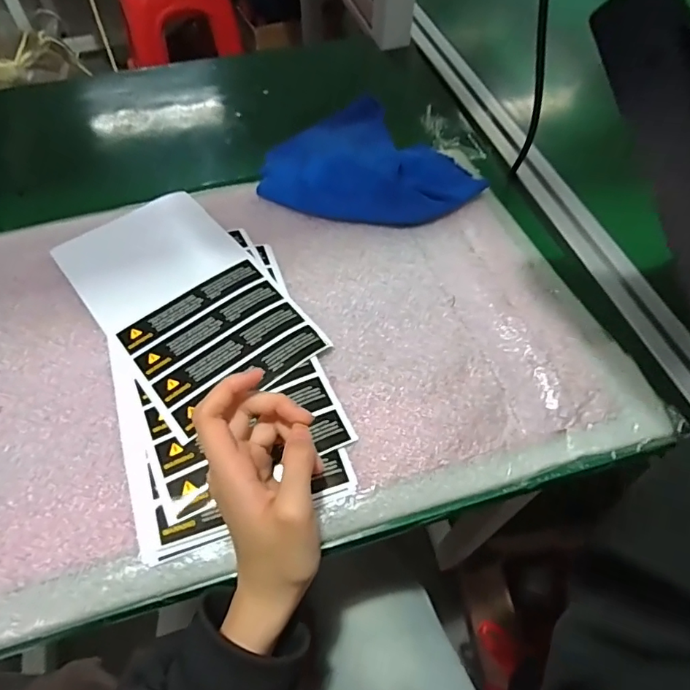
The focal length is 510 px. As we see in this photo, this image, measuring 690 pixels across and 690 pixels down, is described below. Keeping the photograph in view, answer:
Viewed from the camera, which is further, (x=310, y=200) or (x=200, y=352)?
(x=310, y=200)

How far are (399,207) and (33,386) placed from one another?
1.085ft

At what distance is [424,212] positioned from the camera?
1.507ft

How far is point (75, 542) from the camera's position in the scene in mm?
305

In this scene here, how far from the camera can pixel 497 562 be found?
836 mm

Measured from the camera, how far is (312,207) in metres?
0.47

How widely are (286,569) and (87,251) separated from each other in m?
0.32

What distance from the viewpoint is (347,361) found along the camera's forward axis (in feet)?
1.24

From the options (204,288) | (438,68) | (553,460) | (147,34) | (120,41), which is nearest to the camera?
(553,460)

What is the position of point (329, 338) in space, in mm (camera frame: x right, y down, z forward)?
(-12, -5, 391)

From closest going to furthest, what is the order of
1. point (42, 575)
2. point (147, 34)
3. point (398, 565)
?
point (42, 575), point (398, 565), point (147, 34)

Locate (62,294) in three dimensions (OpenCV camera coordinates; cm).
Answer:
(-23.0, -4.1, 40.6)

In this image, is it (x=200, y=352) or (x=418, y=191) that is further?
(x=418, y=191)

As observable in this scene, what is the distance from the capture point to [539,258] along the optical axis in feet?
1.46

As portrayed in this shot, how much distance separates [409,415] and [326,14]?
3.658 ft

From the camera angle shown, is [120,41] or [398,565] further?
[120,41]

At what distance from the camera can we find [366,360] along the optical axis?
0.38 m

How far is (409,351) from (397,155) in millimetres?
216

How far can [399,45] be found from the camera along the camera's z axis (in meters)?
0.64

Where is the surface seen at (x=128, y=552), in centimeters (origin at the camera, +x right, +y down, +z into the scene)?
(-13.1, 12.5, 30.6)

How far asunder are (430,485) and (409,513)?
0.02m

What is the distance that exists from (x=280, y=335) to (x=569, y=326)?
0.22 m

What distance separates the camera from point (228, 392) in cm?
27.5
